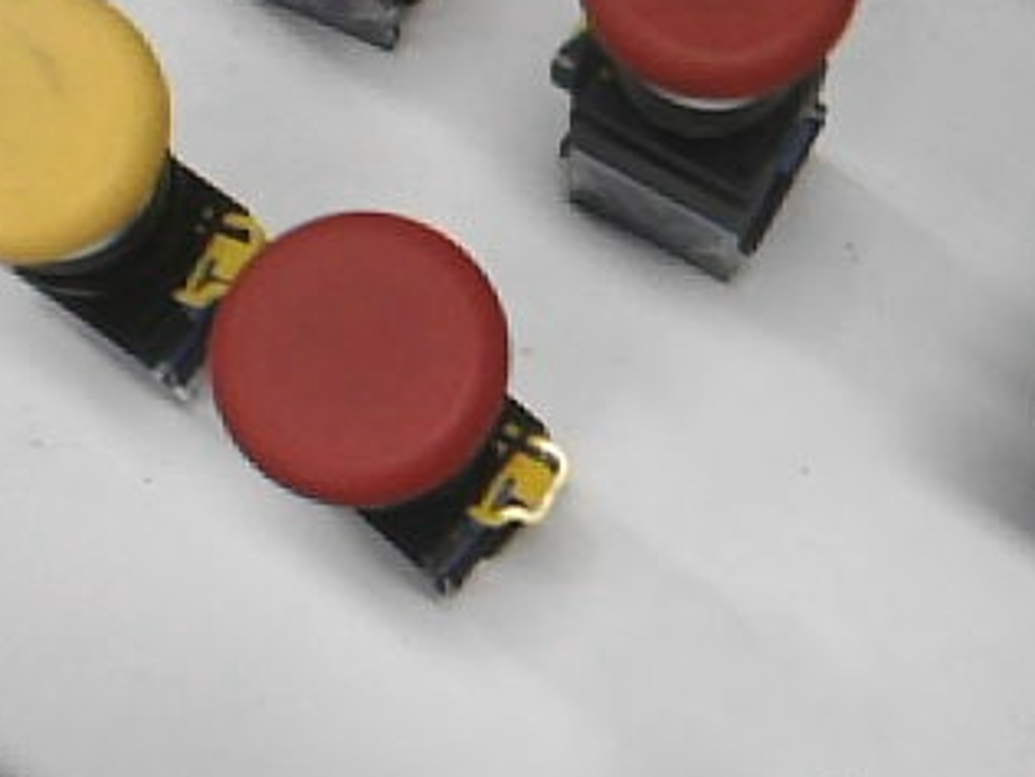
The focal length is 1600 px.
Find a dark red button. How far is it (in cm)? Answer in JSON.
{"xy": [361, 339], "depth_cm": 20.1}
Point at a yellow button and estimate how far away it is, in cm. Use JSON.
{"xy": [21, 109], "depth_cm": 20.8}
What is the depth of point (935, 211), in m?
0.28
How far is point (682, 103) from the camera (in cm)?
21.5
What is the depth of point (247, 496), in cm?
27.2
